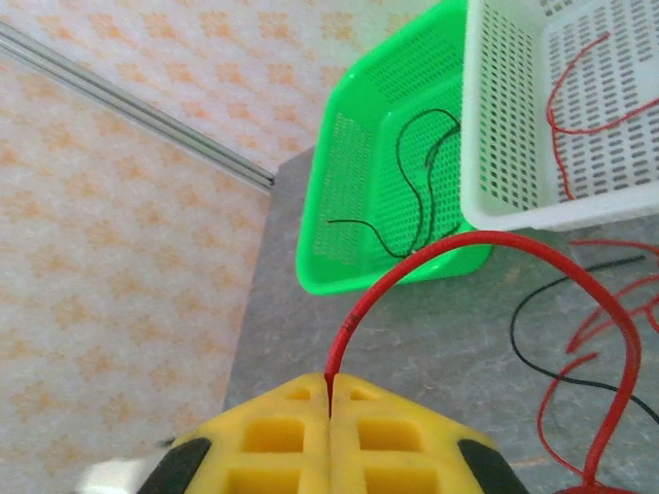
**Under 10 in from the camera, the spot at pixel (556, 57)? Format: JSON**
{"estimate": false}

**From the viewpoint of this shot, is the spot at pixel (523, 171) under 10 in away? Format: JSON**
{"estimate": false}

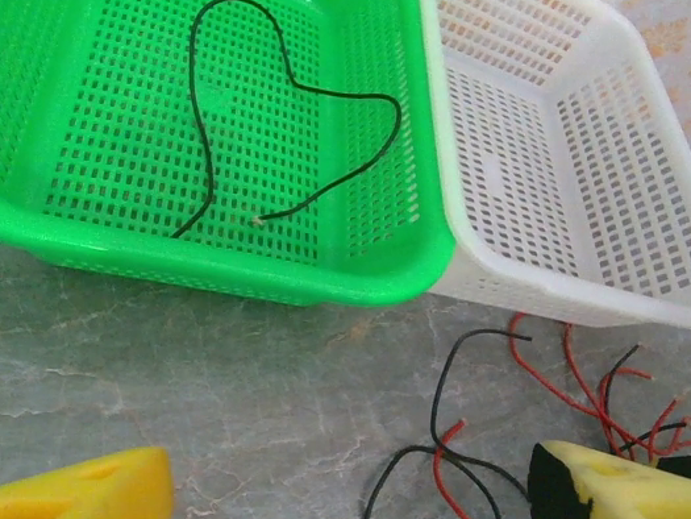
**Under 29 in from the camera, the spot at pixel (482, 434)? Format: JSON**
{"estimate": true}

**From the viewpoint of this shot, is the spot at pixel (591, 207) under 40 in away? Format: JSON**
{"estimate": true}

